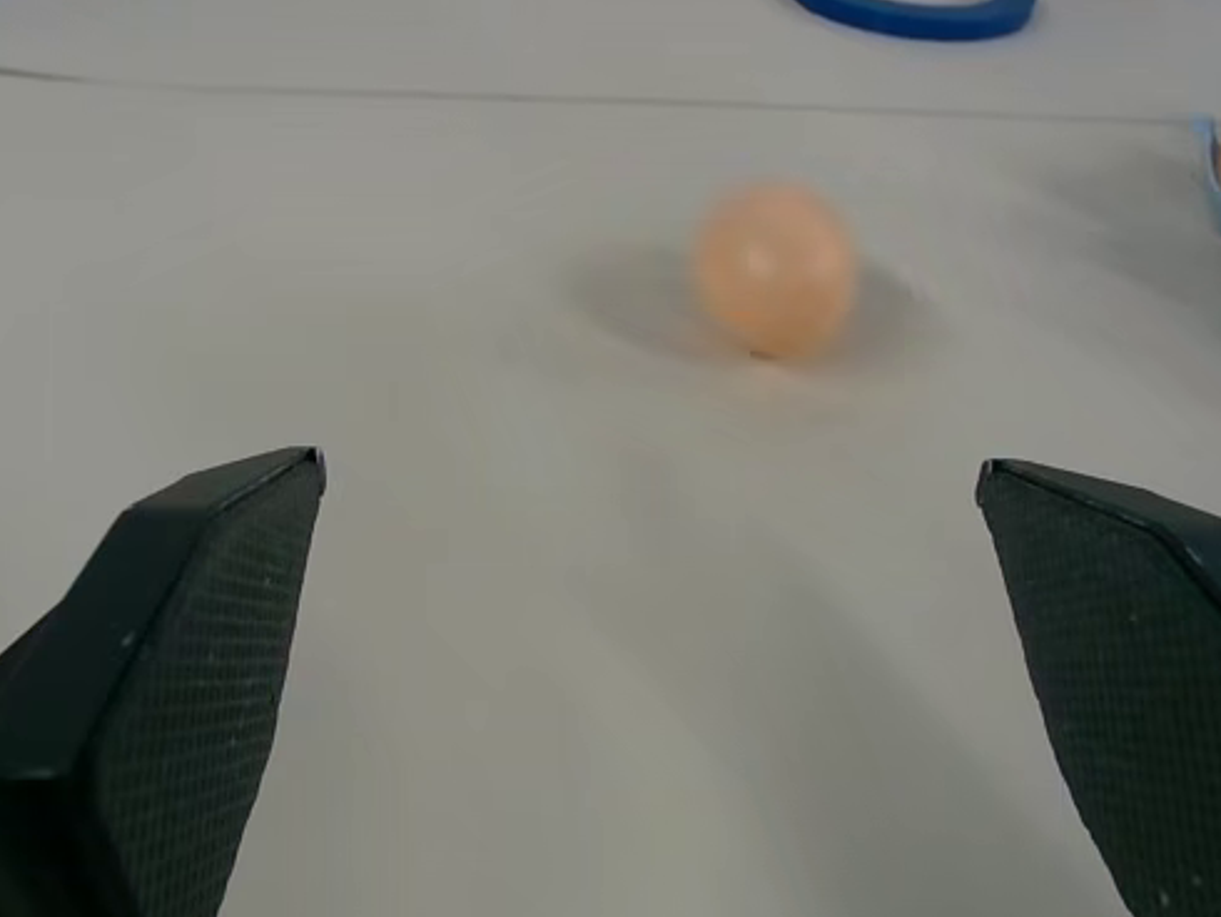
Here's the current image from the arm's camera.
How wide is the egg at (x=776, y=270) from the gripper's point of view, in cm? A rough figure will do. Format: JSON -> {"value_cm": 4}
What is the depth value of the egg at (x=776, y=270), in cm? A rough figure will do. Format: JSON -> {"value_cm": 22}
